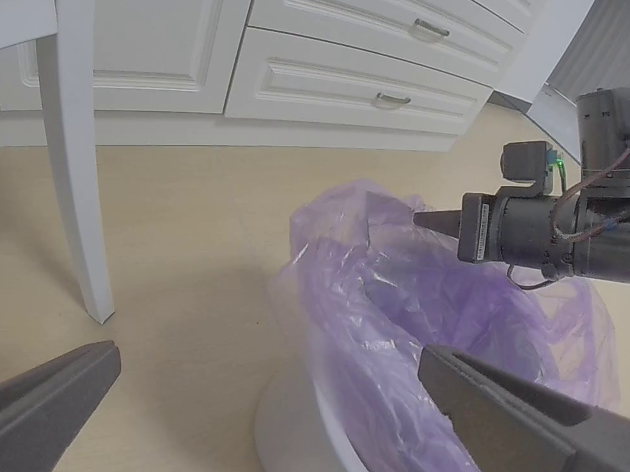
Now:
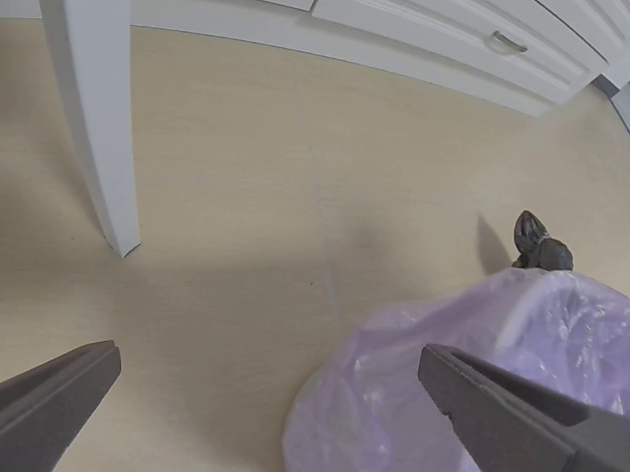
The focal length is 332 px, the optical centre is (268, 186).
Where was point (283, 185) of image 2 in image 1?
[222, 252]
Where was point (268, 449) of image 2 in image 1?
[248, 460]
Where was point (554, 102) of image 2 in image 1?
[455, 134]
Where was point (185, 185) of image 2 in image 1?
[144, 264]
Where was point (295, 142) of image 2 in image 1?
[227, 217]
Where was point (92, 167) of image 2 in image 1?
[78, 240]
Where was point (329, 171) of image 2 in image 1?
[259, 234]
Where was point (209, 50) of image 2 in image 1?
[149, 157]
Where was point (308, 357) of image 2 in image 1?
[266, 380]
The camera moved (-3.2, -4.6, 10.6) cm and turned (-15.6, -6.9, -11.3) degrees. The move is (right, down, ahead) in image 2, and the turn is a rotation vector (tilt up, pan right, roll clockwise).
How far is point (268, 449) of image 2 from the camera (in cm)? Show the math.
In image 1: (248, 460)
Lens distortion: too large to triangulate
Depth ~ 26.3 cm
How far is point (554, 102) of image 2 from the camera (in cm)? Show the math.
In image 1: (455, 134)
Lens distortion: too large to triangulate
Depth ~ 71.5 cm
